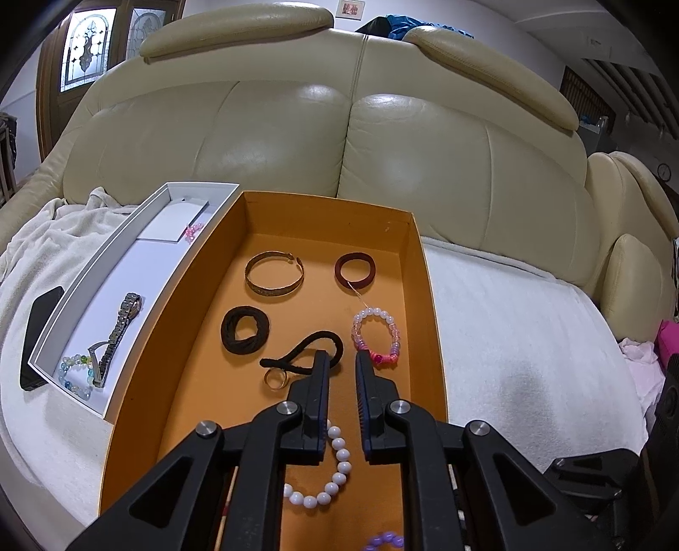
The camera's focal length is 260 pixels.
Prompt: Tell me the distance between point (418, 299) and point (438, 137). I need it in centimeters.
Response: about 30.8 cm

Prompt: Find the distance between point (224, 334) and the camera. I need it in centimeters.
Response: about 20.1 cm

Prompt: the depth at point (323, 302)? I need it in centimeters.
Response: about 24.9 cm

